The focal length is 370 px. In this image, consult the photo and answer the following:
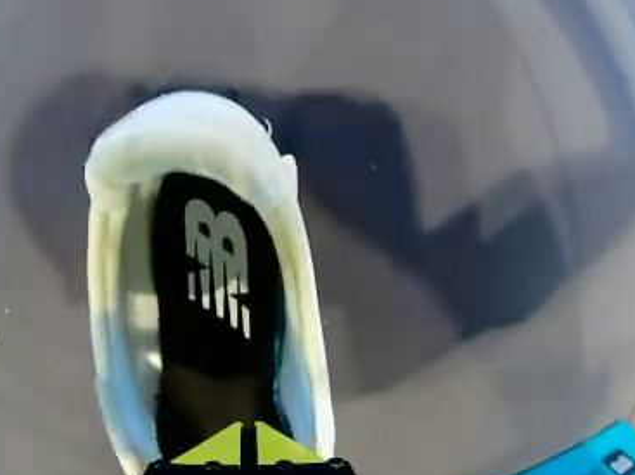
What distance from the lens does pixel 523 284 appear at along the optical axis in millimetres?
247

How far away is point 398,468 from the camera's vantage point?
241 millimetres

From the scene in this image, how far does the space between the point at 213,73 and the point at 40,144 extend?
102 millimetres

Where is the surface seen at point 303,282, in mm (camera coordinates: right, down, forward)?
(-4, 13, 108)

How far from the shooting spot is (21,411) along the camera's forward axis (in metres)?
0.16

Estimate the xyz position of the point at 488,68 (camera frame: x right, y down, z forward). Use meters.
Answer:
(0.125, -0.121, 0.219)

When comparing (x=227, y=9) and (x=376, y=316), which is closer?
(x=227, y=9)

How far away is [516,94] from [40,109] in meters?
0.31

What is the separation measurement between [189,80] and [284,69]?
5.1 cm

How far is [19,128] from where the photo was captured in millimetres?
148

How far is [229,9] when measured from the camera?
0.17 m

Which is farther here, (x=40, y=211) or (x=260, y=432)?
(x=40, y=211)

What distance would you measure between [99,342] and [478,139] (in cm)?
23.8

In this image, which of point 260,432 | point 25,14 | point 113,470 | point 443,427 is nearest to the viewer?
point 260,432

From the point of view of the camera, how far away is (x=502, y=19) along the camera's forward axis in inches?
8.66

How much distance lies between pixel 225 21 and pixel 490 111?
0.17 meters

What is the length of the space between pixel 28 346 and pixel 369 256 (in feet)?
0.70

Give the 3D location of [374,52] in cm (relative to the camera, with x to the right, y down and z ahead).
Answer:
(3.8, -11.0, 19.7)

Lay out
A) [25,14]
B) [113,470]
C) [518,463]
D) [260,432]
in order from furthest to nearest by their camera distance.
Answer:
[518,463] → [113,470] → [25,14] → [260,432]

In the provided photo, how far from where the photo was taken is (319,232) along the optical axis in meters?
0.20

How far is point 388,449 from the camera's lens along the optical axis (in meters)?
0.23

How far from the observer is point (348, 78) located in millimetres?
194
